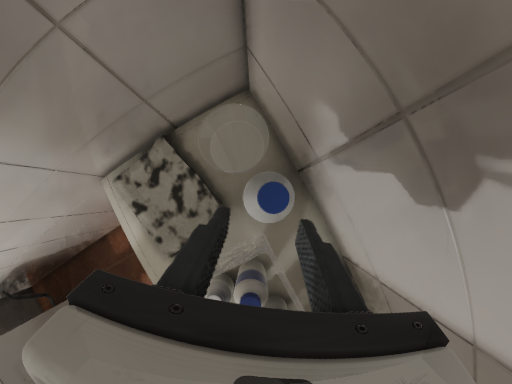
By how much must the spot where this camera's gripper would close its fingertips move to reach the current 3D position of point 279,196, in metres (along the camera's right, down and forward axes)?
(0.018, -0.025, 0.046)

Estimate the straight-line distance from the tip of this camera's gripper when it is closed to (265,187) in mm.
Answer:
58

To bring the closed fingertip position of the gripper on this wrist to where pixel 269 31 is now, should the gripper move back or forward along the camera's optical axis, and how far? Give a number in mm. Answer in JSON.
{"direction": "forward", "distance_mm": 21}

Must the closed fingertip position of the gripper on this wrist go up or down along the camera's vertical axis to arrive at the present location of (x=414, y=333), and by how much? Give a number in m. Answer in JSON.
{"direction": "down", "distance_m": 0.019}

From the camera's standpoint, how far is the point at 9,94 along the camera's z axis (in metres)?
0.141

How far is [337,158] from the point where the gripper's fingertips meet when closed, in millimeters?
121

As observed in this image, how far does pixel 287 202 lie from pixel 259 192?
31mm

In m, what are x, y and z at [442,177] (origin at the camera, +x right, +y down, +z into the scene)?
(0.109, -0.008, 0.114)

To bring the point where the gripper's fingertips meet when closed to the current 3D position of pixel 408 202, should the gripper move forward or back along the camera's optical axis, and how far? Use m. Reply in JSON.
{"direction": "back", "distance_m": 0.042}

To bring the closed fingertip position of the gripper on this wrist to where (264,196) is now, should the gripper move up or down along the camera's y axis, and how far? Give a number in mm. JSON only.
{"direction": "up", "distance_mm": 25}

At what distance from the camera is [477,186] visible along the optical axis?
0.089 m

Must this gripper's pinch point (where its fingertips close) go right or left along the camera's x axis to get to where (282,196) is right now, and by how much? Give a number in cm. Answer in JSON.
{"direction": "right", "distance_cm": 2.1}

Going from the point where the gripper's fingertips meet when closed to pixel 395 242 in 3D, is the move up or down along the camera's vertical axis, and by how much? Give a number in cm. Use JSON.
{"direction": "down", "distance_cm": 2.2}

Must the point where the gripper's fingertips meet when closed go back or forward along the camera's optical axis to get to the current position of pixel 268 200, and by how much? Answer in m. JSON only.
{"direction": "forward", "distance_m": 0.046}

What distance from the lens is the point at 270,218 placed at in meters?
0.316

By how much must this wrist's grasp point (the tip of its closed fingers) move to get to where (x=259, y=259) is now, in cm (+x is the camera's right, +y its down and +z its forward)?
(0.1, 10.4, 26.6)

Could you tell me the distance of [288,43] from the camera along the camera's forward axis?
20.7 centimetres

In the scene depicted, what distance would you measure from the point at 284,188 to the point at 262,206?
2.9cm

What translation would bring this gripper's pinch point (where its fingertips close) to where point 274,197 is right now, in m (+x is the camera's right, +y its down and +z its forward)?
(0.013, -0.024, 0.046)

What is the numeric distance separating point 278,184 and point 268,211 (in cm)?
3.0
